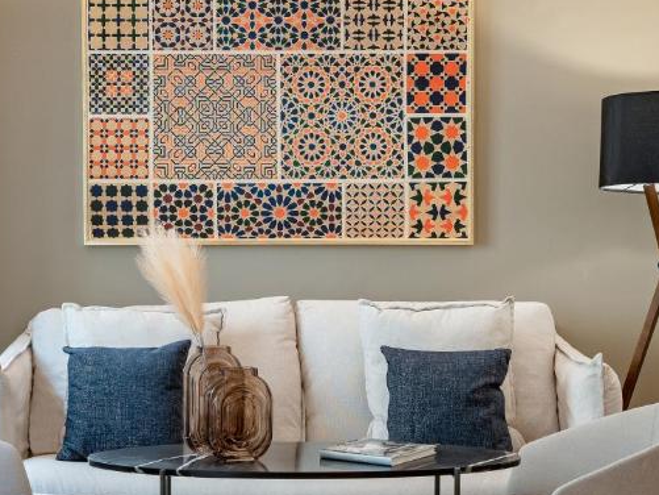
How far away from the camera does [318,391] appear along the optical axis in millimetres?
4024

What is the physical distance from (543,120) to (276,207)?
110 cm

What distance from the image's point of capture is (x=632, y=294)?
4.47 meters

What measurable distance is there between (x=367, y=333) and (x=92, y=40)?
1.56m

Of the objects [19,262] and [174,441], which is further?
[19,262]

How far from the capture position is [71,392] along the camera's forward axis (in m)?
3.68

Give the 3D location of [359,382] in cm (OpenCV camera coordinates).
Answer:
(11, 49, 403)

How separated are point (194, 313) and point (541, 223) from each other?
177 centimetres

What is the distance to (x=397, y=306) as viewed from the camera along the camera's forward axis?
406 cm

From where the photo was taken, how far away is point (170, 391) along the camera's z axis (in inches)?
143

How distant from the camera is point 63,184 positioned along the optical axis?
171 inches

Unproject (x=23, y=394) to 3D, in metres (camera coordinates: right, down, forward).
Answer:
(-1.06, 0.51, 3.79)

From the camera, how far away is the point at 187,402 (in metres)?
3.02

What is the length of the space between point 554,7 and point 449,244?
1.01 meters

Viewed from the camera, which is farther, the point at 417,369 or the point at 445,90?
the point at 445,90

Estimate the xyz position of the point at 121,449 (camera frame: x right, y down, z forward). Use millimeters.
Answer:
(-608, 591, 3228)

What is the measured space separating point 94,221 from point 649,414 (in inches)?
86.5

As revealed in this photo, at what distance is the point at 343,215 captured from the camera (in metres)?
4.39

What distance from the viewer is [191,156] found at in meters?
4.33

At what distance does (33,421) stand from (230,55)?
1579 millimetres
